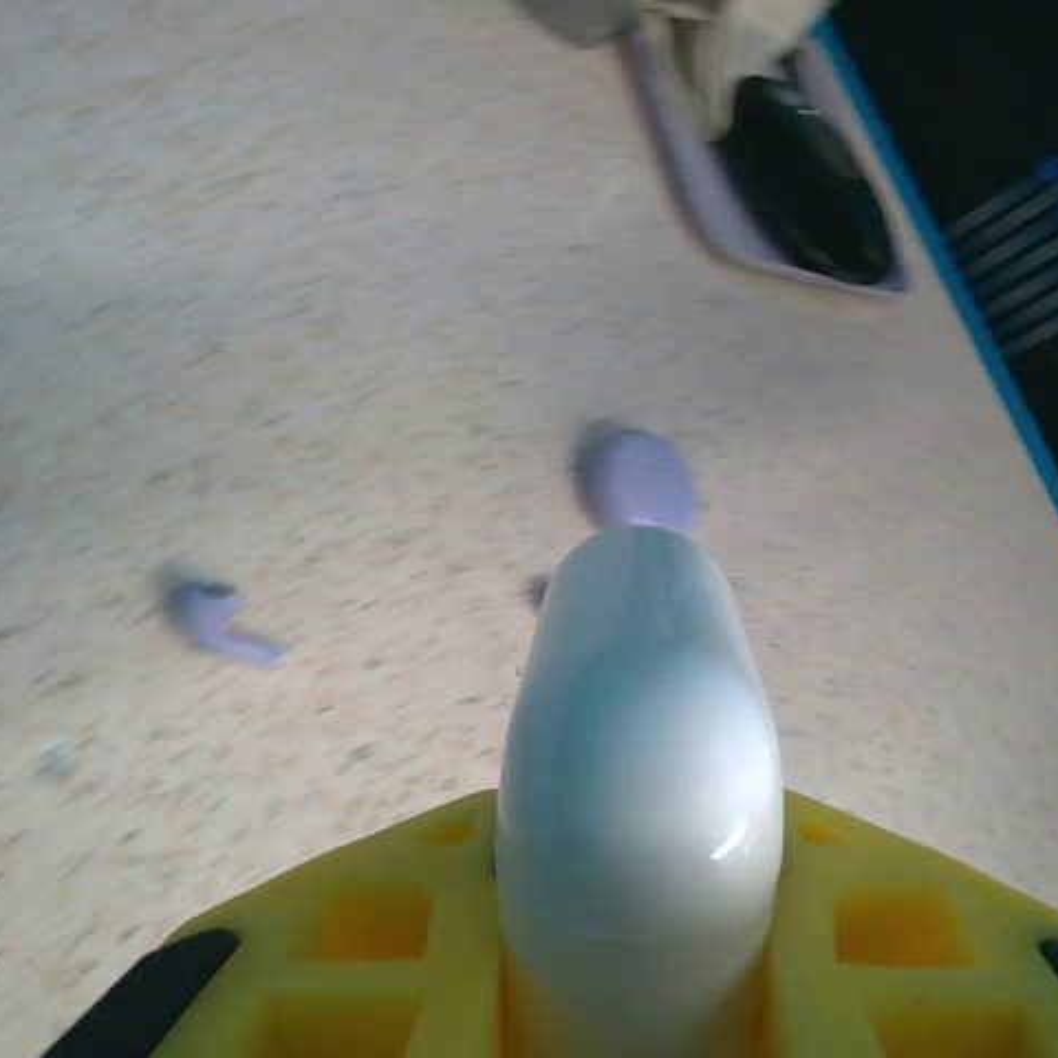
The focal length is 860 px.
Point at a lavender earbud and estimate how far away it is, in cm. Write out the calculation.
Location: (203, 605)
Endpoints: (185, 585), (269, 669)
Size in the image = sqrt((269 - 185)^2 + (669 - 585)^2) = 119 px
Actual size ≈ 3.2 cm
Distance = focal length * actual size / size in the image = 860 * 3.2 / 119 = 23.1 cm
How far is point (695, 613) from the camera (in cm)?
7.6
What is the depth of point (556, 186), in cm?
39.3
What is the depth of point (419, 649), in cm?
26.3
